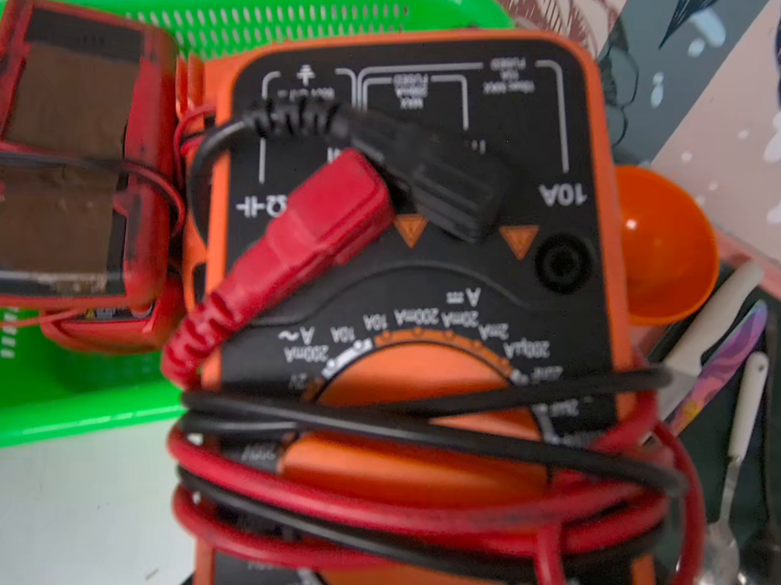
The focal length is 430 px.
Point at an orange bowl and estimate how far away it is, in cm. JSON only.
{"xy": [668, 241], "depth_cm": 33.2}
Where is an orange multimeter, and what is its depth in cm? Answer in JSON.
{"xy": [441, 315], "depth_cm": 7.3}
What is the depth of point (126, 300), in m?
0.21
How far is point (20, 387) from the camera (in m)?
0.26
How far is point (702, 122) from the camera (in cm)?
36.4
